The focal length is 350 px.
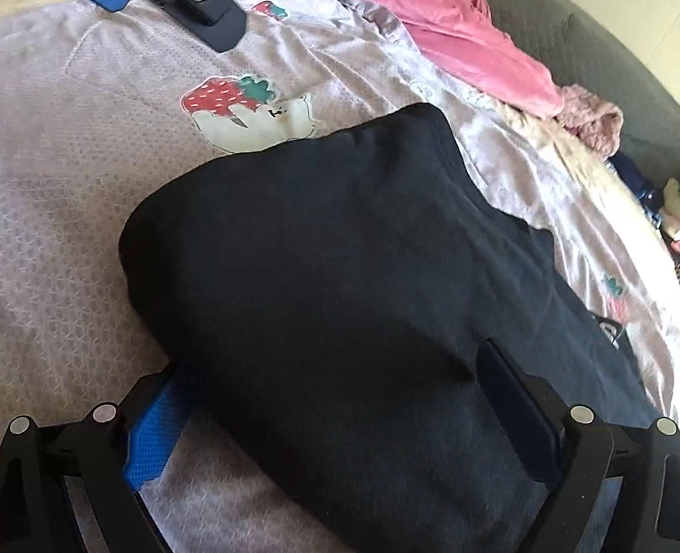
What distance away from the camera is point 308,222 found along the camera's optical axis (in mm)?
121

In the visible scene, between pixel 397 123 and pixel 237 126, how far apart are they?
9.6 centimetres

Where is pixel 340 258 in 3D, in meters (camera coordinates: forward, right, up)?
(0.119, 0.000, 0.006)

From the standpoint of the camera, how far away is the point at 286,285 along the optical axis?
10.3 centimetres

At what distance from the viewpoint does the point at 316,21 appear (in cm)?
42.6

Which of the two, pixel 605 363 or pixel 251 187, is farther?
pixel 605 363

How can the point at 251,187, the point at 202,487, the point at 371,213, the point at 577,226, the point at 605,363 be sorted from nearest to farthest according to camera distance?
the point at 202,487
the point at 251,187
the point at 371,213
the point at 605,363
the point at 577,226

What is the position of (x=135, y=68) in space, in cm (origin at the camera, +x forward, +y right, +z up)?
(17.7, -14.4, 14.0)

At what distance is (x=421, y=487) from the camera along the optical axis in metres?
0.087

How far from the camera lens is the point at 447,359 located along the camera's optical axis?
11.5 centimetres

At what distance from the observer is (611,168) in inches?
46.45

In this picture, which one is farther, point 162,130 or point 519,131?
point 519,131

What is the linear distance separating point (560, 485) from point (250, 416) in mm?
74

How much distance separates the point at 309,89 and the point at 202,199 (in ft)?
0.570

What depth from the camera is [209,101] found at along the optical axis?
185mm

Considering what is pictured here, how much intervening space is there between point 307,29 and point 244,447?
448mm

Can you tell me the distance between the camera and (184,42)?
0.215 metres

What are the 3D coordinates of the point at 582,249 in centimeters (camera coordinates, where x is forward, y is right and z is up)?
(29.7, 25.5, 2.2)

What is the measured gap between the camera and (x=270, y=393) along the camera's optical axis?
8.5 centimetres

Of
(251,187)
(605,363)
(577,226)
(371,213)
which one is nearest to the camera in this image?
(251,187)

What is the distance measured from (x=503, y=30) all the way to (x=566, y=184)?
1572mm

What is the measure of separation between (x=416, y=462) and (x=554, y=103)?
1068mm
